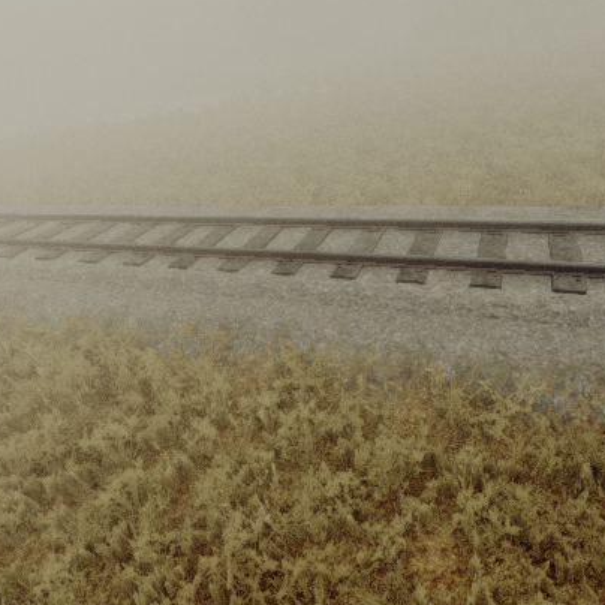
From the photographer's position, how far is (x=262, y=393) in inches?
240

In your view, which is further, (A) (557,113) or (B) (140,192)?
(A) (557,113)

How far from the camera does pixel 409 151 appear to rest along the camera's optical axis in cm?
1442

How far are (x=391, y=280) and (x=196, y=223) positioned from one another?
5.23 meters

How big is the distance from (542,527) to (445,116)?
18223 millimetres

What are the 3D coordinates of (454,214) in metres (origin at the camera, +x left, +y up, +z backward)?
(-3.15, 1.82, -9.77)

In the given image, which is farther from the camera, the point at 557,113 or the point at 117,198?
the point at 557,113

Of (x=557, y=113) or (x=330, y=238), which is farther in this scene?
(x=557, y=113)

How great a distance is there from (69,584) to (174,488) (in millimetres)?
1314

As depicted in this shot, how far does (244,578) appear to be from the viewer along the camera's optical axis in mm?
4027

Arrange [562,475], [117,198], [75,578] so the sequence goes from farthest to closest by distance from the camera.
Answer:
[117,198], [562,475], [75,578]

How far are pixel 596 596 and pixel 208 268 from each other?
7045 millimetres

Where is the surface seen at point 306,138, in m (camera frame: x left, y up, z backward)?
(-0.18, 6.78, -19.62)

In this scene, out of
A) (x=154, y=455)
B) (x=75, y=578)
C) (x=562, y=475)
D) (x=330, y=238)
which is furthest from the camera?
(x=330, y=238)

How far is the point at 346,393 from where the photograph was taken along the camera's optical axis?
5756 millimetres

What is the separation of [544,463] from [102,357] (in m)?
5.75

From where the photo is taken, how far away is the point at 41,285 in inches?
376

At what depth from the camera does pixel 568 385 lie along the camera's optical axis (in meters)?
5.33

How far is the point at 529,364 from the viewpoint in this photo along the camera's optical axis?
559 centimetres

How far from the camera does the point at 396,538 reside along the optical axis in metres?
4.09
